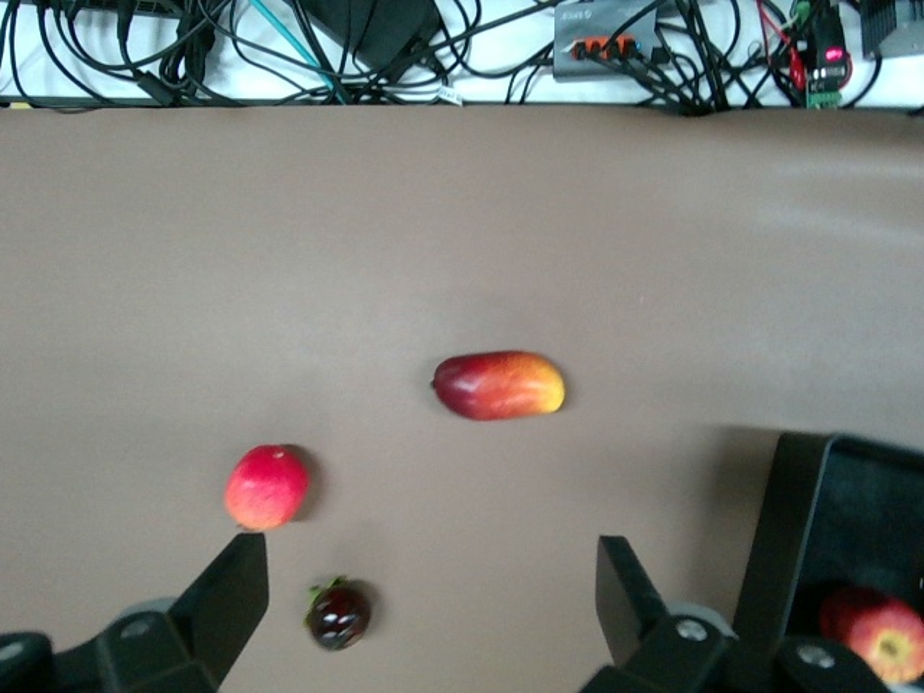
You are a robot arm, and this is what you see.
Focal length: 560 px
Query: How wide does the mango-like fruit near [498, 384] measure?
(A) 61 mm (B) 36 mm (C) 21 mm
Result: A
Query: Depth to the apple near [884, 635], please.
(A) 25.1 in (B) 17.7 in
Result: B
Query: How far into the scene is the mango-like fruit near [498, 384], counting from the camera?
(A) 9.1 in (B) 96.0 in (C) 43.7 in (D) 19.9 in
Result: D
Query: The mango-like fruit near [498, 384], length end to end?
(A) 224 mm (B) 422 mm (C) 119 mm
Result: C
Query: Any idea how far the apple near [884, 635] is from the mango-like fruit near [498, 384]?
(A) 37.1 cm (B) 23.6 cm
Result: A
